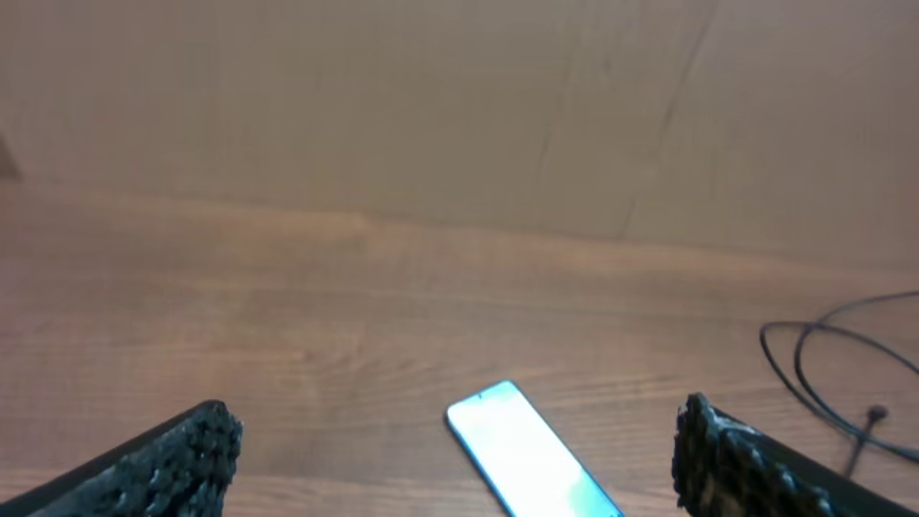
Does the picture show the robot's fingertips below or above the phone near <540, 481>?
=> above
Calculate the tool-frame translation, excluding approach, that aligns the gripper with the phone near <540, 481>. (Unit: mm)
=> right by 63, then down by 246
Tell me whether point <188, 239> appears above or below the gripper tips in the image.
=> above
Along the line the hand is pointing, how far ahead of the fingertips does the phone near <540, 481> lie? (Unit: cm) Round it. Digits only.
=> 18
